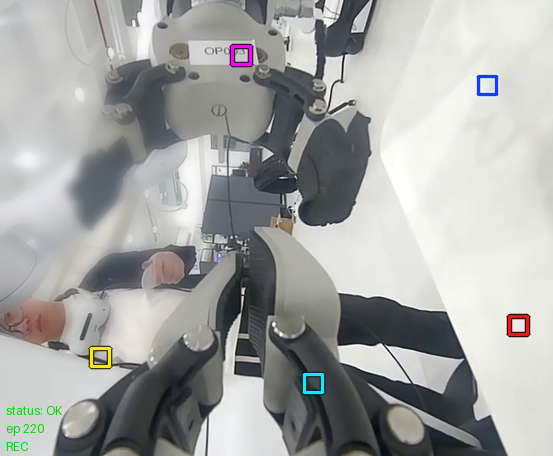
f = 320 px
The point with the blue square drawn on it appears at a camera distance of 11.9 inches.
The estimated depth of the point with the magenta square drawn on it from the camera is 6.7 inches.
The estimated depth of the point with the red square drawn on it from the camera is 9.2 inches.
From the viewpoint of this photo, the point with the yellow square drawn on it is 31.9 inches away.
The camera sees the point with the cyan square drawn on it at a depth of 2.9 inches.
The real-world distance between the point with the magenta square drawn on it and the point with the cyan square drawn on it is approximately 6.3 inches.
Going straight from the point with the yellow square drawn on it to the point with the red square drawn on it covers 36.2 inches.
